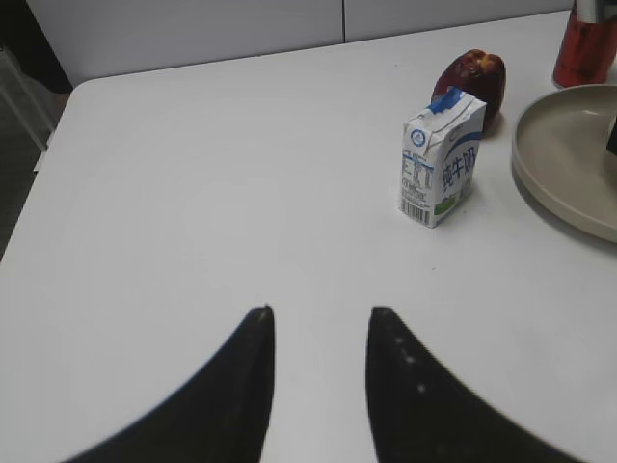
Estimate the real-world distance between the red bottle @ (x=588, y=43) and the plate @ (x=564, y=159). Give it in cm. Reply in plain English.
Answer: The red bottle @ (x=588, y=43) and the plate @ (x=564, y=159) sit about 13.1 centimetres from each other.
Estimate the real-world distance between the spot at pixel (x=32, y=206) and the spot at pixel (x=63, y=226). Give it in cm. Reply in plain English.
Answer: The spot at pixel (x=32, y=206) and the spot at pixel (x=63, y=226) sit about 5.3 centimetres from each other.
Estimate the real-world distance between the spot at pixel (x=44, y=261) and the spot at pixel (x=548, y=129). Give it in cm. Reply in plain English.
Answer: The spot at pixel (x=44, y=261) and the spot at pixel (x=548, y=129) sit about 50.1 centimetres from each other.
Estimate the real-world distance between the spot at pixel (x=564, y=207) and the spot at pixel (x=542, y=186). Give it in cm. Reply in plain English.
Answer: The spot at pixel (x=564, y=207) and the spot at pixel (x=542, y=186) sit about 2.5 centimetres from each other.
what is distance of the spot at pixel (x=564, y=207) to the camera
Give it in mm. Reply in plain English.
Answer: The spot at pixel (x=564, y=207) lies at roughly 382 millimetres from the camera.
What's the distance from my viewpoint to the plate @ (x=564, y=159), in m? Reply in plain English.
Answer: The plate @ (x=564, y=159) lies at roughly 0.450 metres from the camera.
